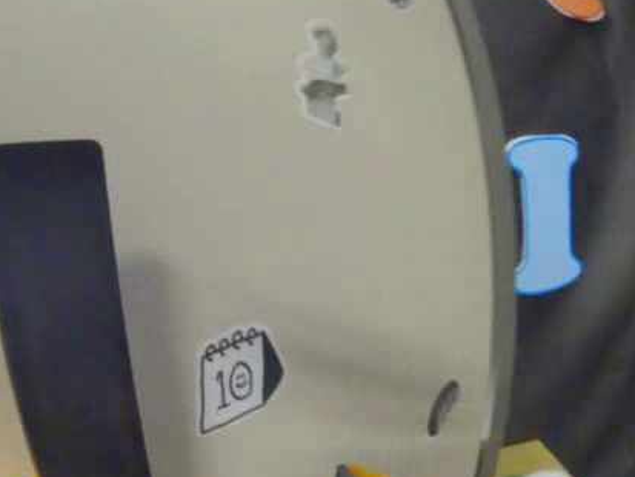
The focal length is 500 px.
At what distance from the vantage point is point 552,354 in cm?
92.8

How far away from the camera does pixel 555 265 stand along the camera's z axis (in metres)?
0.896

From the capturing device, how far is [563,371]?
93.7 cm

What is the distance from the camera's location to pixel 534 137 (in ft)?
2.816

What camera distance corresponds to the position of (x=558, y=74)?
84.5cm

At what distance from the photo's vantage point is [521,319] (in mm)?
911

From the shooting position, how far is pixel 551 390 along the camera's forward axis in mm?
943

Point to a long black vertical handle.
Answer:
(63, 357)

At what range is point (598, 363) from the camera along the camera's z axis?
94.0 centimetres

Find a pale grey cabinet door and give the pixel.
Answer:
(194,174)
